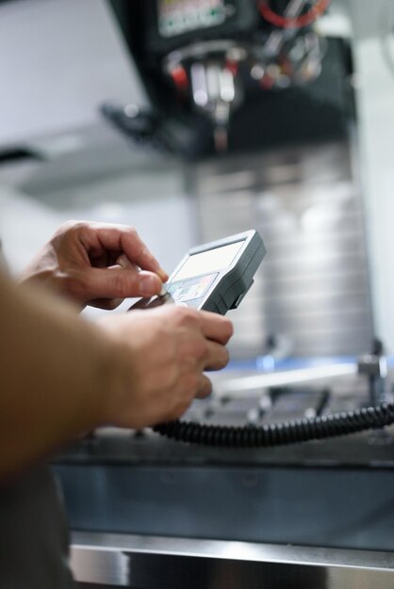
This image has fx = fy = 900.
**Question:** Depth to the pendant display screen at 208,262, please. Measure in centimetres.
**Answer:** 97.3 centimetres

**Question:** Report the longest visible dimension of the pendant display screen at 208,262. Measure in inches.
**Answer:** 3.3 inches

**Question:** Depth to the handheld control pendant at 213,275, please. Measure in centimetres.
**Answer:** 92.3 centimetres

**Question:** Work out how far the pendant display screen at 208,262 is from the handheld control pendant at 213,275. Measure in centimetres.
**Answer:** 5.2 centimetres

